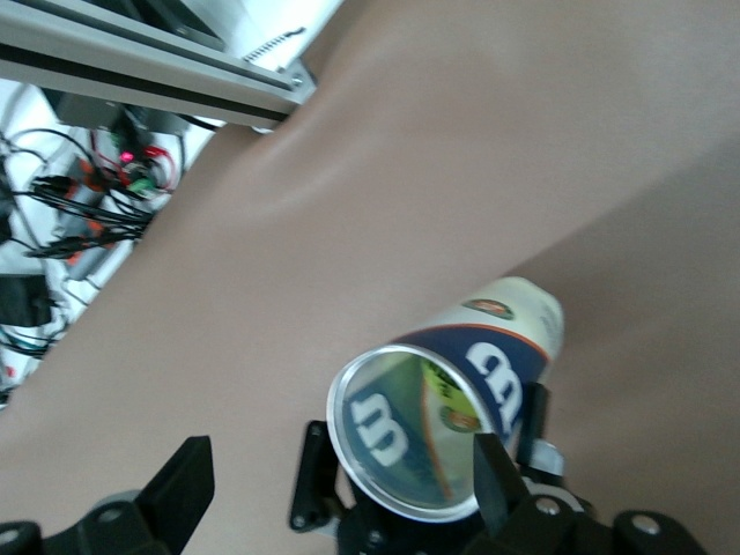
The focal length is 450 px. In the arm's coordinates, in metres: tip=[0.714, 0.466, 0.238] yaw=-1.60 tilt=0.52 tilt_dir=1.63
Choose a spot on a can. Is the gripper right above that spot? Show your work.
Can: pixel (409, 404)
Where the gripper would land: (368, 421)
Error right in the image ~ 0.012 m
Error up in the image ~ 0.004 m
Image right, in the arm's axes = (cos(yaw), sin(yaw)) = (cos(-1.60), sin(-1.60)) = (-0.029, -1.000)
Image up, in the arm's axes = (-sin(yaw), cos(yaw)) = (1.000, -0.029)
Move = error right * image right + error up * image up = 0.012 * (-0.029, -1.000) + 0.004 * (1.000, -0.029) = (0.004, -0.012) m
New position = tip + move = (0.714, 0.466) + (0.004, -0.012) = (0.718, 0.454) m
Length of the move = sqrt(0.004**2 + (-0.012)**2) = 0.013 m
Lined up (within 0.02 m)? 0.013 < 0.02, so yes
